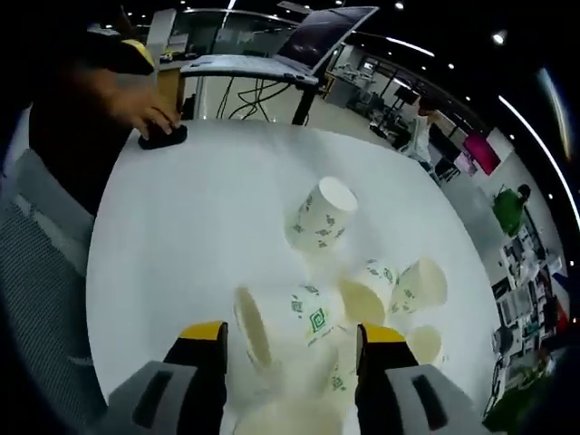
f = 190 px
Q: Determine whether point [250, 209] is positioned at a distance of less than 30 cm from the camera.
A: yes
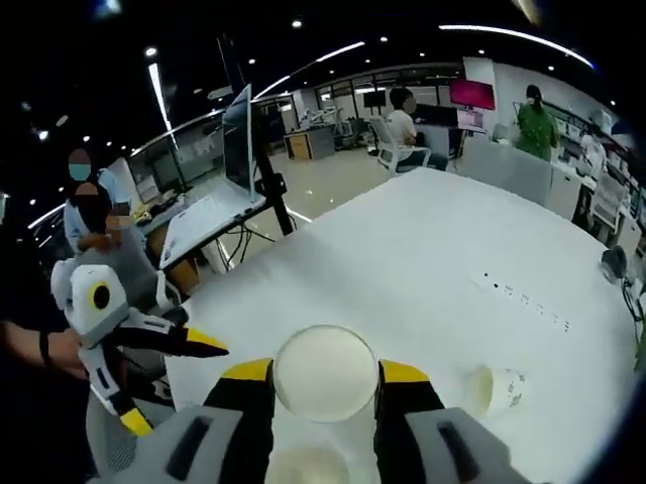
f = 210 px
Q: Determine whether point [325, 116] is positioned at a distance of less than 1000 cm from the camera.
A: yes
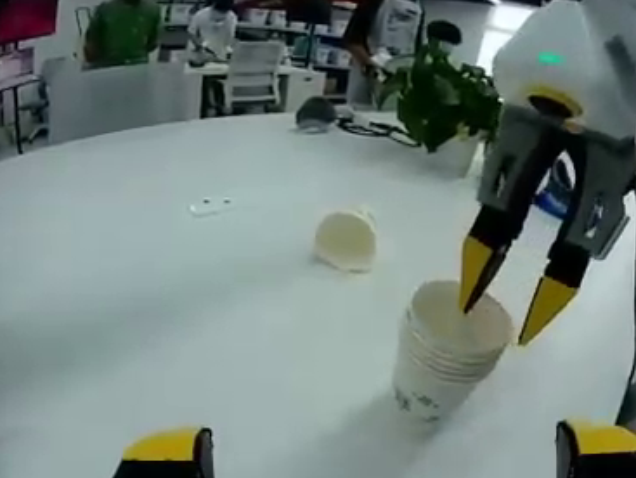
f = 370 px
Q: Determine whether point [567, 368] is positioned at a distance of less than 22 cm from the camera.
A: no
